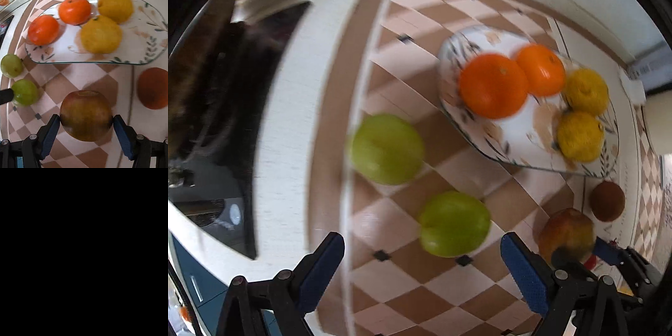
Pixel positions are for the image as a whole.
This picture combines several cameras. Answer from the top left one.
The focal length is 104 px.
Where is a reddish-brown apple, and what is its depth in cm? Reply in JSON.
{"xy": [86, 115], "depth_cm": 9.1}
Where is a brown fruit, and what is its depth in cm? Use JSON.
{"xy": [156, 87], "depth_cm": 10.0}
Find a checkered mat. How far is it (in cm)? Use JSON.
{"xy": [86, 79], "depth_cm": 16.6}
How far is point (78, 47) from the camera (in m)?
0.17
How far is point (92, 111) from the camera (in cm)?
9.2
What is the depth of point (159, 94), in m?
0.10
